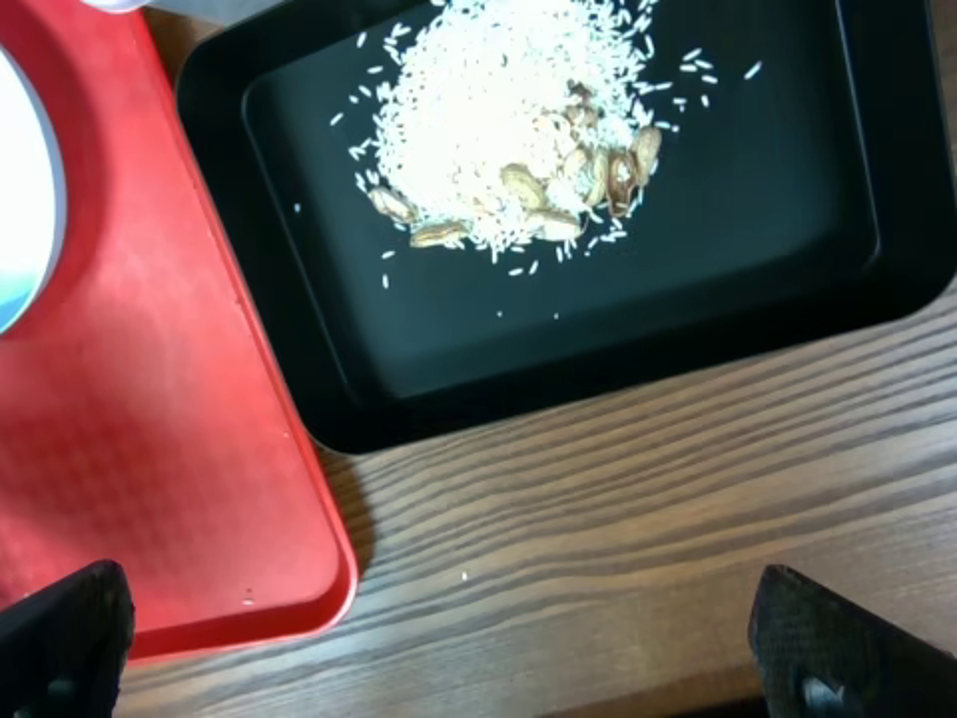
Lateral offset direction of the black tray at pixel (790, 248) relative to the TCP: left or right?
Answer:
Right, no doubt.
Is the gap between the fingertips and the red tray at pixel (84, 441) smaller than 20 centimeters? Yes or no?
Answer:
No.
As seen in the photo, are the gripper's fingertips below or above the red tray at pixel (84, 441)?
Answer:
In the photo, the gripper's fingertips are below the red tray at pixel (84, 441).
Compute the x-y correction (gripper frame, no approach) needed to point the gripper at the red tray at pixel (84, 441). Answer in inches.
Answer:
It's 8.1 inches left and 5.0 inches down in the gripper's frame.
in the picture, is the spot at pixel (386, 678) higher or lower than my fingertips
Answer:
The spot at pixel (386, 678) is lower in the picture.
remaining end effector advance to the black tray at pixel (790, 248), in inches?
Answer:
Around 7.8 inches to go.
